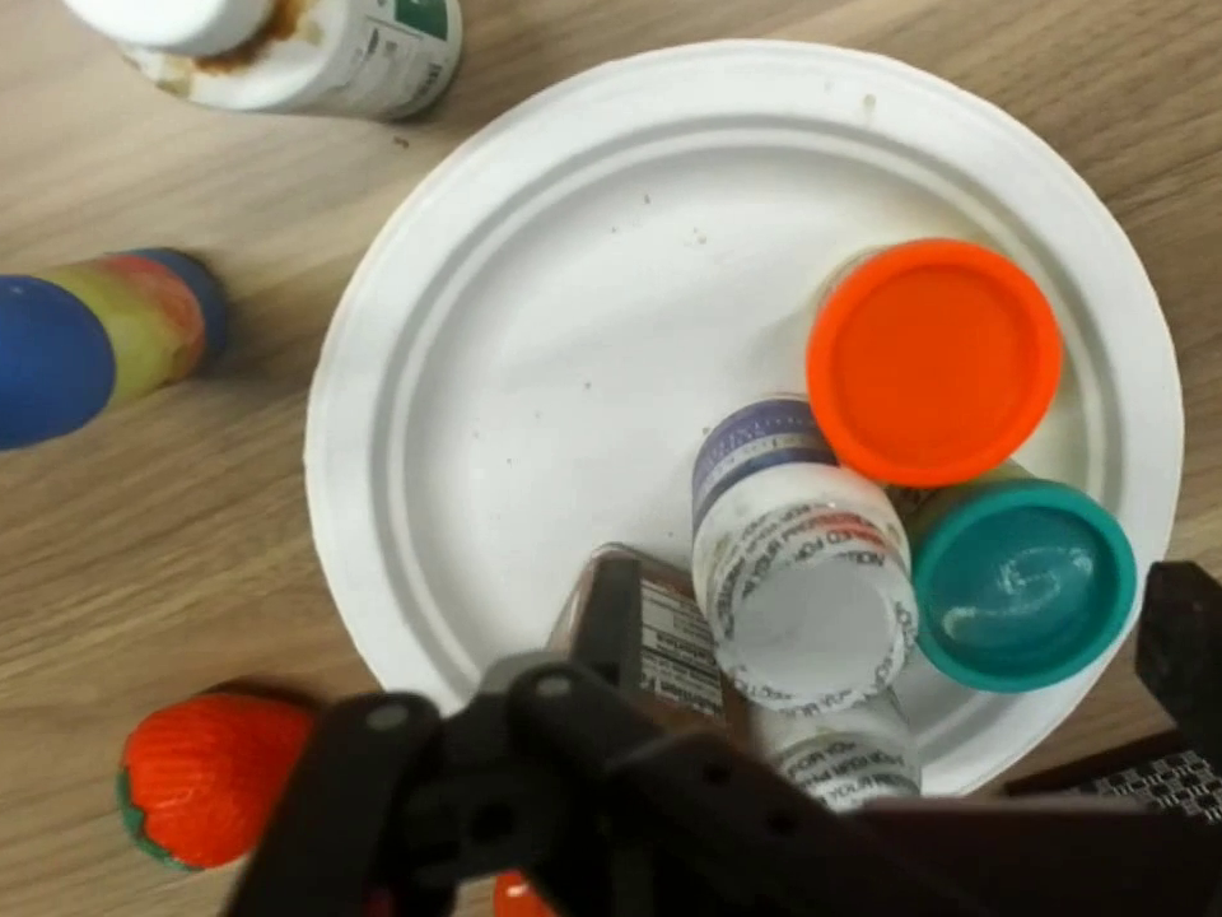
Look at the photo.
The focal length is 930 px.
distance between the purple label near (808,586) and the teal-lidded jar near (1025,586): 6.3 cm.
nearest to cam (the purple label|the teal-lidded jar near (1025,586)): The purple label.
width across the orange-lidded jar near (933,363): 5.2 cm.
